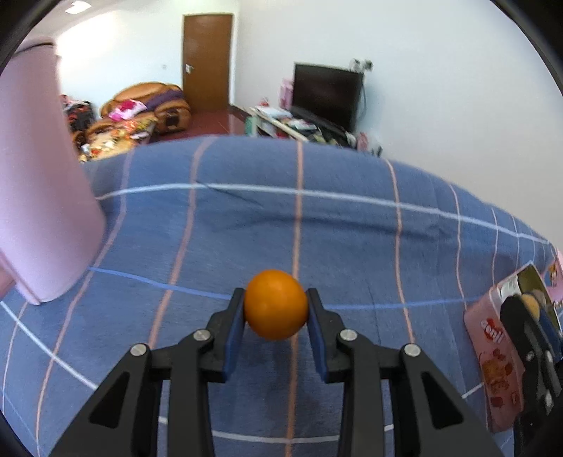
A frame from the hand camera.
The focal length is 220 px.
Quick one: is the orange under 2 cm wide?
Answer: No
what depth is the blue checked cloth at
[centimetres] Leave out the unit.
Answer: 17.0
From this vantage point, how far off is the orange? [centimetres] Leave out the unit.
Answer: 9.8
